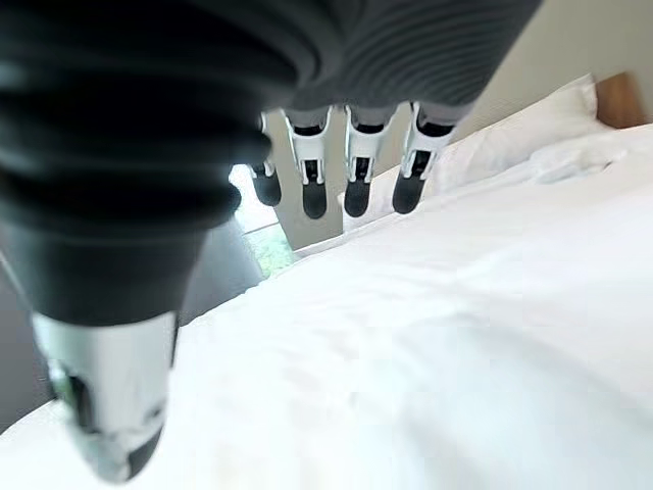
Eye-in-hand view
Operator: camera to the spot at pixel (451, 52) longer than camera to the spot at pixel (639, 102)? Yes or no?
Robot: No
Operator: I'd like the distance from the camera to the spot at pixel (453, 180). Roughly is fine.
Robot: 88 cm
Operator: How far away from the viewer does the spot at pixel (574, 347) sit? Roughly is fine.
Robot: 15 cm
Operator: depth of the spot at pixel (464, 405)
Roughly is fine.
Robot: 14 cm
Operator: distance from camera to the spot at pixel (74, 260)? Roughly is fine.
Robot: 5 cm
